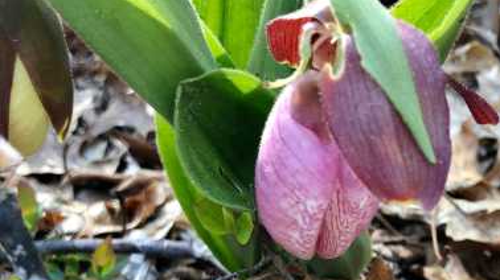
- open gripper how much for the orchid flower near column 345, row 136? (Unit: mm) Format: JSON
- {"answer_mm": 44}
- will need to grip the purple veined petal near column 386, row 127, how wide is it
(Unit: mm) Format: JSON
- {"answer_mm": 25}
- What's the camera depth reading for the orchid flower near column 345, row 136? (Unit: mm) Format: JSON
- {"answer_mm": 286}
- What depth does the camera see the dark stick near column 131, row 247 at? (Unit: mm) Format: JSON
- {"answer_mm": 438}
